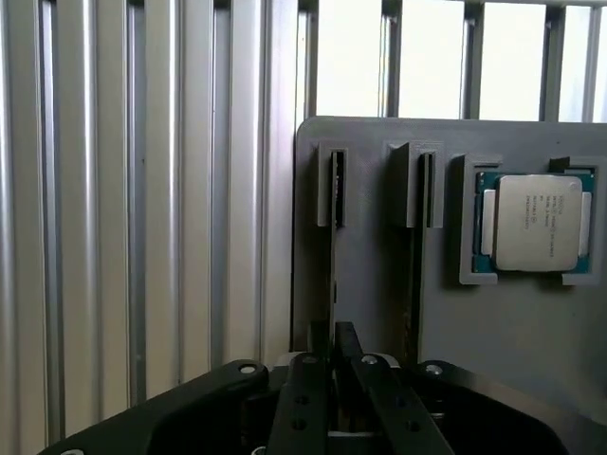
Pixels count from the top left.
**Question:** how wide the processor chip near [538, 208] is? Roughly is fine. Tell me briefly.
**Answer:** I'd say 4cm.

